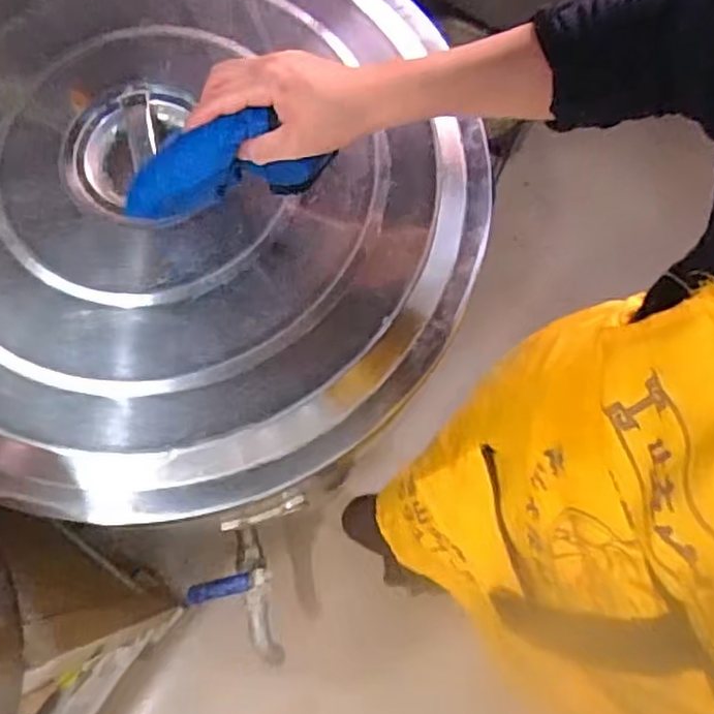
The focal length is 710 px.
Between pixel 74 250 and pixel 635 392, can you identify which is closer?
pixel 635 392

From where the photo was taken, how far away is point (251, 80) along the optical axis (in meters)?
0.45

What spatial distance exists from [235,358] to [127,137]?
0.24 m

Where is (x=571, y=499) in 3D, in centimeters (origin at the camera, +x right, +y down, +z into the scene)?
(14.2, 9.2, 50.4)

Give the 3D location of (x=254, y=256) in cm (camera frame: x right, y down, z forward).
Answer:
(-9.0, -8.8, 60.4)

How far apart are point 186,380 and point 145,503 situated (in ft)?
0.32

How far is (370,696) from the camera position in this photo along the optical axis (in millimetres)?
1385

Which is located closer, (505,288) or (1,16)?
(1,16)

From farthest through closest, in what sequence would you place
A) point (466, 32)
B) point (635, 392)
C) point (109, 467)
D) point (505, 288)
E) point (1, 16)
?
point (505, 288) → point (466, 32) → point (1, 16) → point (109, 467) → point (635, 392)

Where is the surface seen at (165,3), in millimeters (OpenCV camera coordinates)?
(-196, -363, 671)

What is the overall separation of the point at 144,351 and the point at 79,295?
0.249ft

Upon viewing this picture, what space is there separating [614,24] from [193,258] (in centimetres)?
36.4

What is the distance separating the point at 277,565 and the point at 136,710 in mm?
338

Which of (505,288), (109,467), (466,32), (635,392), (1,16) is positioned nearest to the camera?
(635,392)

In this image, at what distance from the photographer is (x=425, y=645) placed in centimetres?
143.6

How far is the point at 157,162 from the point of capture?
1.593 feet

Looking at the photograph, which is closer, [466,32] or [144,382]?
[144,382]

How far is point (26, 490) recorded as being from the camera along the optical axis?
0.55 meters

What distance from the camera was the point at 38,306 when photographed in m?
0.57

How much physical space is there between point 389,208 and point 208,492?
29.2 centimetres

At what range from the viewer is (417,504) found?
80.4cm

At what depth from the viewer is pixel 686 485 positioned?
1.168 feet

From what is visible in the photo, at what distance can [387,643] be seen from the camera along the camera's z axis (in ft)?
4.66
